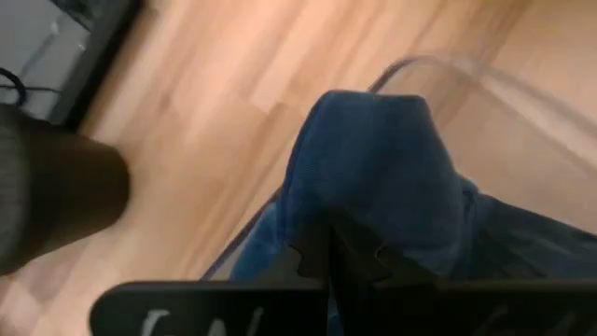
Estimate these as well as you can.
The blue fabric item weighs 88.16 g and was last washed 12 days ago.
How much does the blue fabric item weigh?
The blue fabric item weighs 88.16 g.

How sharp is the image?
Blurry and low in detail.

Not the pixel distance, the real one: how far is the spot at 206,241 from the point at pixel 373,159, in cm?
18.0cm.

Compare the depth of the spot at 341,33 and the point at pixel 373,159; which is closer to the camera?
The point at pixel 373,159.

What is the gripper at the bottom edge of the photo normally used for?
It is used for grasping and holding objects.

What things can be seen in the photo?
There is a dark blue piece of fabric, a dark rounded object, a clear sheet or container edge, a black gripper and a wood-look surface.

